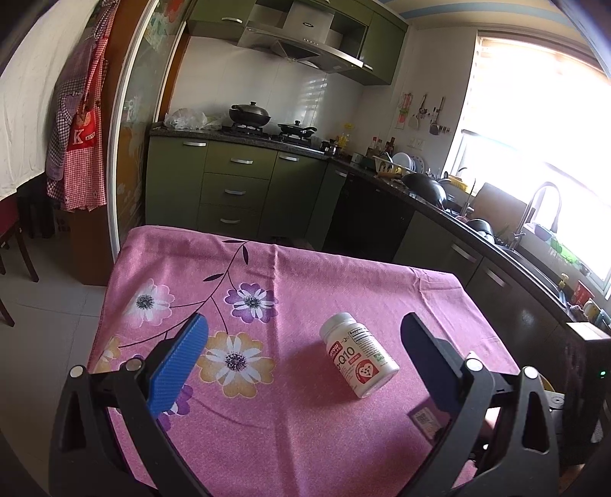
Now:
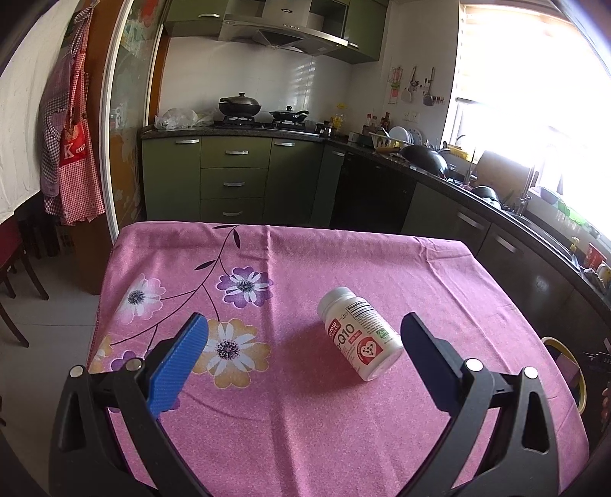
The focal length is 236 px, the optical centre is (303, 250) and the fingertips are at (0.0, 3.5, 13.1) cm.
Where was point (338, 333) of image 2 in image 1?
[339, 354]
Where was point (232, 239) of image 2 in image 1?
[241, 254]
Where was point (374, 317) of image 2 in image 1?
[373, 342]
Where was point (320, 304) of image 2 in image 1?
[324, 326]
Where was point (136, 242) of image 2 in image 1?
[146, 246]
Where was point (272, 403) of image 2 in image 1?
[276, 413]
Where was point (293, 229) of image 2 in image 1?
[298, 251]
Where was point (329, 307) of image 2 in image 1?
[332, 330]
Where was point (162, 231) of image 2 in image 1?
[172, 239]
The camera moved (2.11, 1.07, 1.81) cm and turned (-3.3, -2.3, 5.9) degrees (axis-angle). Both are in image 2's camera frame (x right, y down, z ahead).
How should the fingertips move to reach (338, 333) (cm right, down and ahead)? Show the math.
Same point in image 1: (339, 354)
Lens distortion: too large to triangulate
Depth by eye: about 18.3 cm
Right of the camera: about 2.9 cm
Down from the camera: about 6.8 cm
From the fingertips = (right, down, depth) - fingertips = (2.9, 6.8, 18.3) - (0.0, 3.5, 13.1) = (2.9, 3.3, 5.2) cm
Between the fingers? no
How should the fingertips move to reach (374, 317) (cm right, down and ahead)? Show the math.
Same point in image 1: (373, 342)
Lens distortion: too large to triangulate
Depth by eye: about 18.1 cm
Right of the camera: about 5.8 cm
Down from the camera: about 5.4 cm
From the fingertips = (right, down, depth) - fingertips = (5.8, 5.4, 18.1) - (0.0, 3.5, 13.1) = (5.8, 1.9, 5.0) cm
Between the fingers? no
